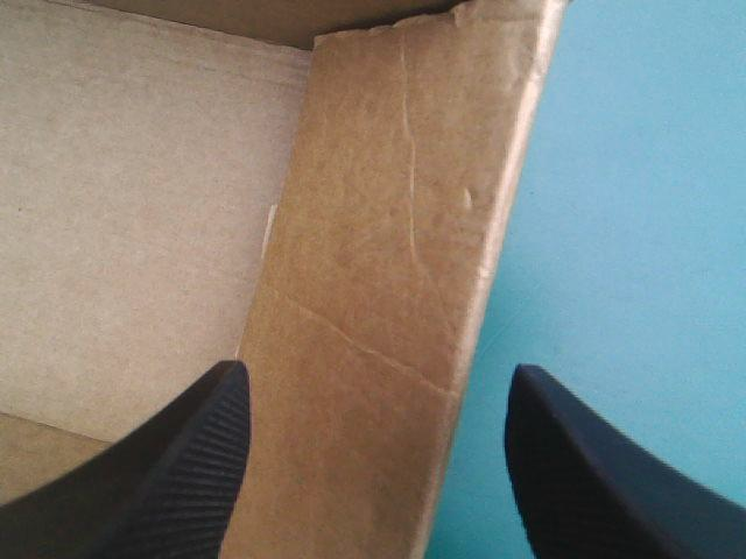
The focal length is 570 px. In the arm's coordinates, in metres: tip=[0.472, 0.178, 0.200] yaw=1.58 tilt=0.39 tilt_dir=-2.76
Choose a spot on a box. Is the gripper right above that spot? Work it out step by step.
Box: pixel (156, 134)
Spot straight below the gripper: (413, 332)
Offset right in the image: about -0.105 m
Offset up in the image: about 0.078 m
Image right, in the arm's axes = (cos(yaw), sin(yaw)) = (cos(1.58), sin(1.58)) = (-0.009, 1.000)
Image up, in the arm's axes = (-sin(yaw), cos(yaw)) = (-1.000, -0.009)
Move = offset right * image right + offset up * image up = -0.105 * (-0.009, 1.000) + 0.078 * (-1.000, -0.009) = (-0.077, -0.106) m
Goal = tip + move = (0.472, 0.178) + (-0.077, -0.106) = (0.395, 0.072) m
Length of the move = sqrt((-0.077)^2 + (-0.106)^2) = 0.131 m
Lined up (within 0.02 m)? 0.131 >= 0.02, so no
